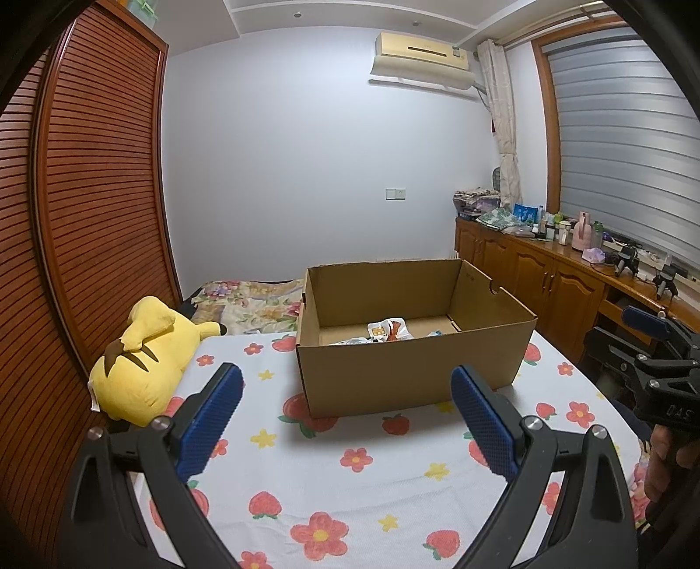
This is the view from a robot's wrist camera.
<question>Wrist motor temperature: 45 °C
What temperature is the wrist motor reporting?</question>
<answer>The wrist motor is reporting 45 °C.</answer>
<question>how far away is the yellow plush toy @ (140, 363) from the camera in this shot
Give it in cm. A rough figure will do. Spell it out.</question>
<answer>Forty-seven centimetres.</answer>
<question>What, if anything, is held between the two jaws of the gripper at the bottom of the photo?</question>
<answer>The gripper isn't holding anything; its jaws are open and empty.</answer>
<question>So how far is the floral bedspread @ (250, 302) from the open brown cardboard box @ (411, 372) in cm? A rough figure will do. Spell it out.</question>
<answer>One hundred thirteen centimetres.</answer>
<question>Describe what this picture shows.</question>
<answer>A gripper with open jaws faces an open cardboard box on a table covered with a strawberry-and-flower cloth, in a room with a louvered wooden wardrobe, a yellow plush toy, an air conditioner and a window with a blind.</answer>
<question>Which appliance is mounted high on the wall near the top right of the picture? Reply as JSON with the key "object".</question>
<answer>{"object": "air conditioner"}</answer>
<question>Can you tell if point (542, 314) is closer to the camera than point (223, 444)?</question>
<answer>No.</answer>
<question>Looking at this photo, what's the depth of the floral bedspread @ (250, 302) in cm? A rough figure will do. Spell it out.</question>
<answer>One hundred twenty-seven centimetres.</answer>
